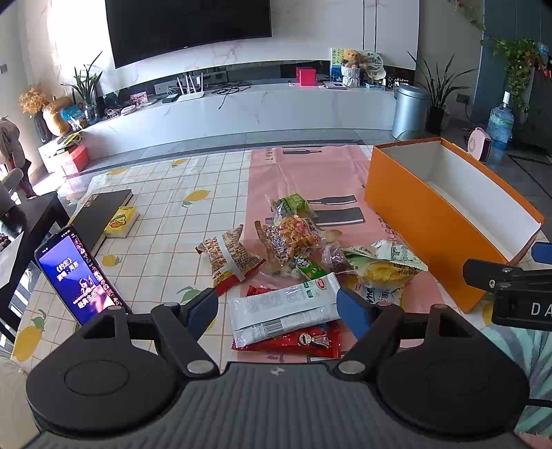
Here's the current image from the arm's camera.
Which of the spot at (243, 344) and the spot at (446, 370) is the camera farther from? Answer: The spot at (243, 344).
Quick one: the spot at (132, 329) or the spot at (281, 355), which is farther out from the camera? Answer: The spot at (281, 355).
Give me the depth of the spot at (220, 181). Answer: Around 553 millimetres.
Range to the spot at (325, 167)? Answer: Around 571 millimetres.
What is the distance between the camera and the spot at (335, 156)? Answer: Around 609 millimetres.
